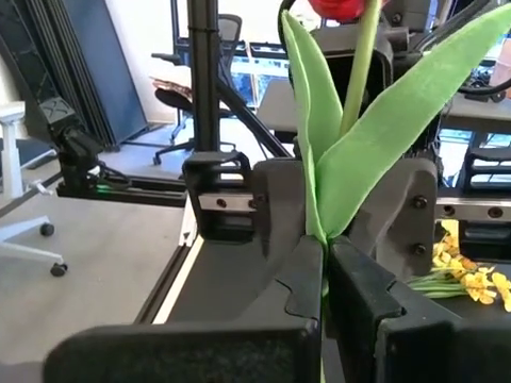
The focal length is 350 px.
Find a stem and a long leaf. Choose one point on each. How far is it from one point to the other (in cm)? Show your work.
Stem: pixel (359, 73), depth ≈ 11.9 cm
Long leaf: pixel (357, 161), depth ≈ 11.0 cm
Gap across the image ≈ 3.1 cm
Depth gap = 11.9 - 11.0 = 0.9 cm
Distance = √(gap across the image² + depth gap²) = √(3.1² + 0.9²) = 3.2 cm
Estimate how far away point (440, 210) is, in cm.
15.6
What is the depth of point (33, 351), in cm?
121.8
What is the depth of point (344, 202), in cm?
11.2
